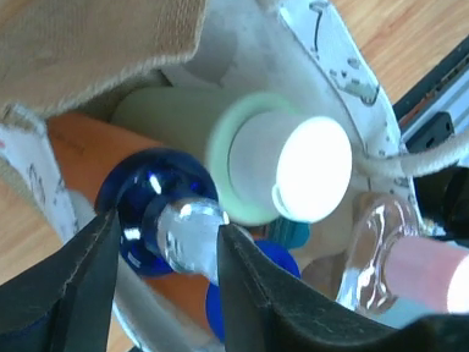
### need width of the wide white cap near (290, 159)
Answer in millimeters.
roughly 56 mm

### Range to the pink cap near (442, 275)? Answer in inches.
roughly 8 in

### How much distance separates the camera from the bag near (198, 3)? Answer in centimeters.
roughly 18 cm

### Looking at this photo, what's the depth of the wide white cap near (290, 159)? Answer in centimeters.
roughly 20 cm

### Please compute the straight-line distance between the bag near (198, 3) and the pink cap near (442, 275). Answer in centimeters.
roughly 15 cm

